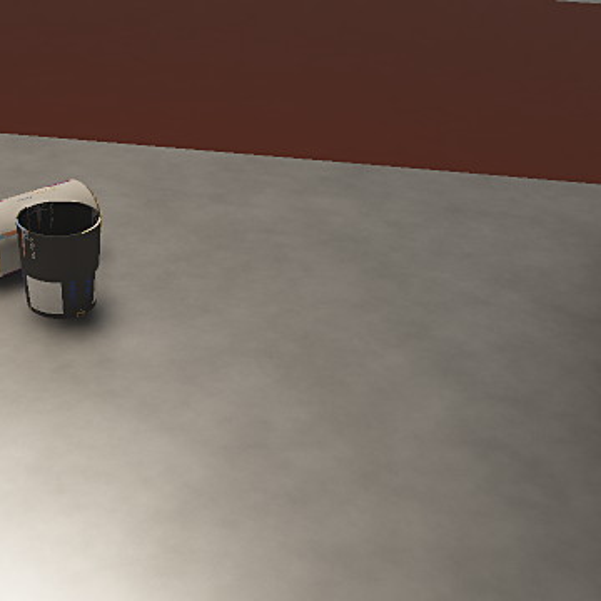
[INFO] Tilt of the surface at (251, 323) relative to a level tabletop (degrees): 0
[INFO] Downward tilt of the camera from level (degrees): 30
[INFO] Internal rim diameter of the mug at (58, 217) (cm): 6.8
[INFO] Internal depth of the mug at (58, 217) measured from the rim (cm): 7.9
